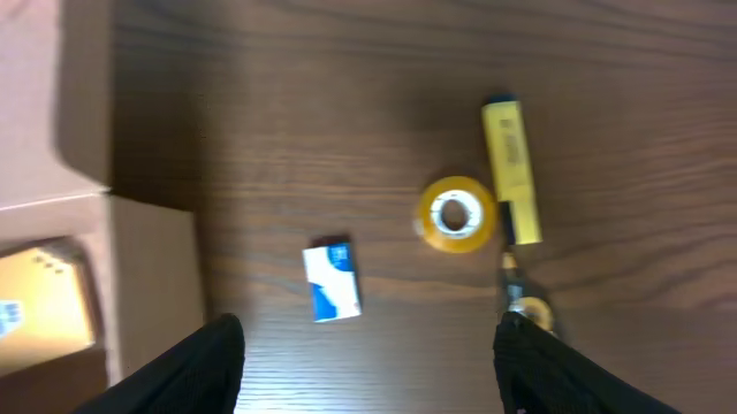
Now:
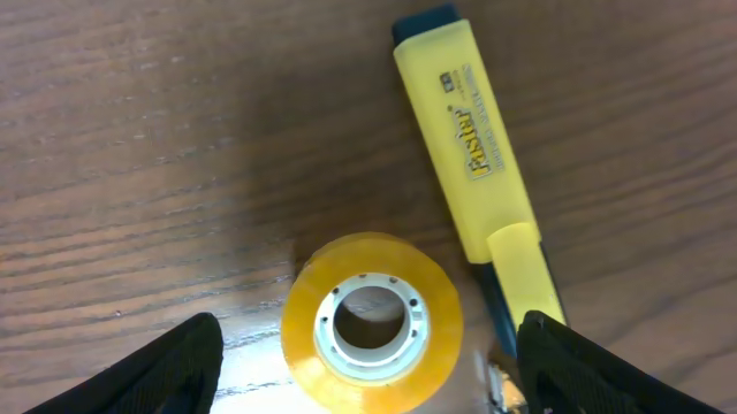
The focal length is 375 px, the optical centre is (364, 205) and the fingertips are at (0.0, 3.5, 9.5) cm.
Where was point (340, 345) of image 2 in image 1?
[441, 223]
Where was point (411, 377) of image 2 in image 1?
[469, 238]
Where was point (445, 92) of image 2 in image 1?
[501, 127]
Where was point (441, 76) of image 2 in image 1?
[500, 120]
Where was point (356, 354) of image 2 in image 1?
[448, 227]
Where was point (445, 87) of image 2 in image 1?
[501, 125]
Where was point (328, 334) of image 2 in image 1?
[436, 217]
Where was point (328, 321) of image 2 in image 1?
[436, 212]
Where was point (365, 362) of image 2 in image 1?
[452, 230]
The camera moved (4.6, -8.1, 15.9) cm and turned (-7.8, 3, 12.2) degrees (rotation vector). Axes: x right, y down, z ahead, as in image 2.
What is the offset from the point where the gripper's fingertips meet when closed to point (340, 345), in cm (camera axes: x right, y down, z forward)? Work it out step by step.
In image 1: (441, 223)
Lens distortion: small
Without the rotation = (441, 223) rotated by (7.8, -3, -12.2) degrees = (418, 158)
Disparity in y = 158 - 345 = -187 px
Pixels from centre = 158 - 205 = -47 px
Depth = (focal length × move down - pixels from centre × move ahead) / disparity = (375 × (-8.1) - (-47) × 15.9) / (-187) = (-3037.5 - (-747.3)) / (-187) = -2290.2 / (-187) = 12.2 cm
Right of the camera = (x - centre x) × depth / focal length = (340 - 364) × 12.2 / 375 = -0.8 cm
Down from the camera = (y - centre y) × depth / focal length = (345 - 205) × 12.2 / 375 = 4.6 cm
From the fingertips = (right, down, depth) - fingertips = (-0.8, 4.6, 12.2) - (0.0, 3.5, 9.5) = (-0.8, 1.1, 2.7) cm
Between the fingers? no
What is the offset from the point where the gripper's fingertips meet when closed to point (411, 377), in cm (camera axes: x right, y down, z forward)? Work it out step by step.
In image 1: (469, 238)
Lens distortion: small
Without the rotation = (469, 238) rotated by (7.8, -3, -12.2) degrees = (447, 167)
Disparity in y = 167 - 377 = -210 px
Pixels from centre = 167 - 205 = -38 px
Depth = (focal length × move down - pixels from centre × move ahead) / disparity = (375 × (-8.1) - (-38) × 15.9) / (-210) = (-3037.5 - (-604.2)) / (-210) = -2433.3 / (-210) = 11.6 cm
Right of the camera = (x - centre x) × depth / focal length = (411 - 364) × 11.6 / 375 = 1.5 cm
Down from the camera = (y - centre y) × depth / focal length = (377 - 205) × 11.6 / 375 = 5.3 cm
From the fingertips = (right, down, depth) - fingertips = (1.5, 5.3, 11.6) - (0.0, 3.5, 9.5) = (1.5, 1.8, 2.1) cm
Between the fingers? no
